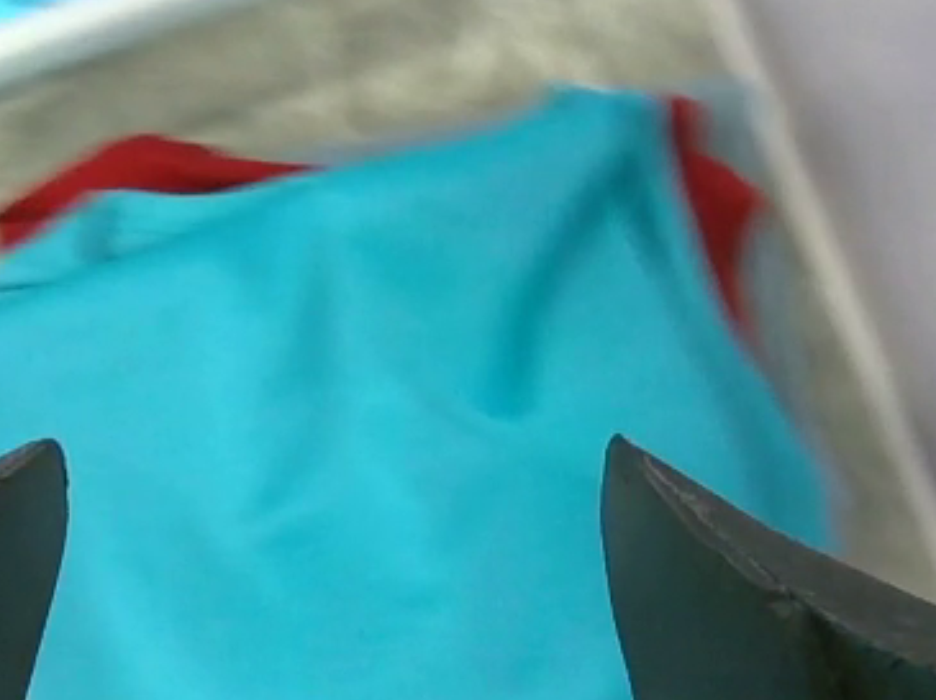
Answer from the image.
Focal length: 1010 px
From the tips of the fingers, how far forward along the approach axis is the teal cloth located at (334, 396), in metres?
Answer:
0.103
